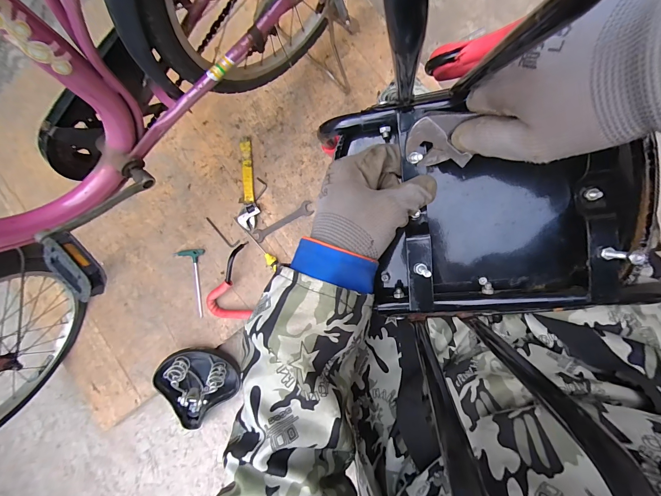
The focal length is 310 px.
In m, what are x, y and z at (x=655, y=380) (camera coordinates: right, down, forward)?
(0.285, 0.116, 0.273)

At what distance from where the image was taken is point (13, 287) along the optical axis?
684 millimetres

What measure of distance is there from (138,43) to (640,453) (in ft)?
2.11

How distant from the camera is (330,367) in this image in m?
0.24

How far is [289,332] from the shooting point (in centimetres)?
22.8

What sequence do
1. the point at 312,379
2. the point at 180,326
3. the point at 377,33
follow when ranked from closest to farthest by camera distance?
the point at 312,379, the point at 377,33, the point at 180,326

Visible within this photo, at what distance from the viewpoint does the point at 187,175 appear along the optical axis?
85.3cm

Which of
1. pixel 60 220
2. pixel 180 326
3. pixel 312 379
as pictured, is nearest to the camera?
pixel 312 379

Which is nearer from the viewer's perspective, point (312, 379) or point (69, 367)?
point (312, 379)

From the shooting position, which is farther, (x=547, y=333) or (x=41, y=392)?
(x=41, y=392)

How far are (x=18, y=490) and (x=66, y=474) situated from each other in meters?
0.17

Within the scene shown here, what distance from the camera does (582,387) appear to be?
10.16 inches

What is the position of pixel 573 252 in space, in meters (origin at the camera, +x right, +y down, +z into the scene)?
(0.229, 0.004, 0.294)

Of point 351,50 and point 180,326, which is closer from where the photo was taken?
point 351,50

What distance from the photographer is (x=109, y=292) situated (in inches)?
34.60

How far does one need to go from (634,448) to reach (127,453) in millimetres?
1164

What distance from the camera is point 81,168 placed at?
1.871 feet

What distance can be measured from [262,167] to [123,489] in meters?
1.01

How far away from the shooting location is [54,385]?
0.92 metres

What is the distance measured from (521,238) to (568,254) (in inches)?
1.89

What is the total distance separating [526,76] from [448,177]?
12.2cm

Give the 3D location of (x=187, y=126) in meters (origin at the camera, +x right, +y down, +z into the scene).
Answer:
(-0.390, -0.332, 0.850)

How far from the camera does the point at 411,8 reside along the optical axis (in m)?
0.54
